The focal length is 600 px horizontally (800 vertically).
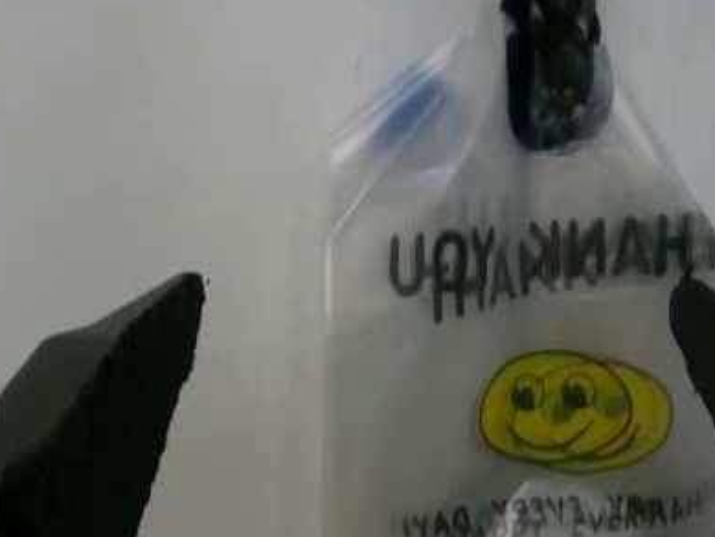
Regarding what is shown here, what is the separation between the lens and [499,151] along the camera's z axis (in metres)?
0.398

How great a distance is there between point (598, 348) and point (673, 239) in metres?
0.073

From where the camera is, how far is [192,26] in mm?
374

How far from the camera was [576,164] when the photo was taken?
401mm

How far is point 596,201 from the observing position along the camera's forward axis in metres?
0.400

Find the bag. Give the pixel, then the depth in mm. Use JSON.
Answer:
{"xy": [554, 455], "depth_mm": 415}

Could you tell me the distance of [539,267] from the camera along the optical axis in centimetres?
41.3

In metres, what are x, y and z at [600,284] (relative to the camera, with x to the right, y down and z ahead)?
(0.167, 0.008, 0.402)

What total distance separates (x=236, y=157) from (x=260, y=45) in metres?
0.055

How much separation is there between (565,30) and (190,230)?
0.854 ft

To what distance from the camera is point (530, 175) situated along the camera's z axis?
409 mm

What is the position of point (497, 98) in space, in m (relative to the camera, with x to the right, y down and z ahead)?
(0.093, -0.084, 0.394)

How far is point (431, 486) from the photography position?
1.319 feet

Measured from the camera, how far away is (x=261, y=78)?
38.6 centimetres

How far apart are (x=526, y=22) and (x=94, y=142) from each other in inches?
10.97
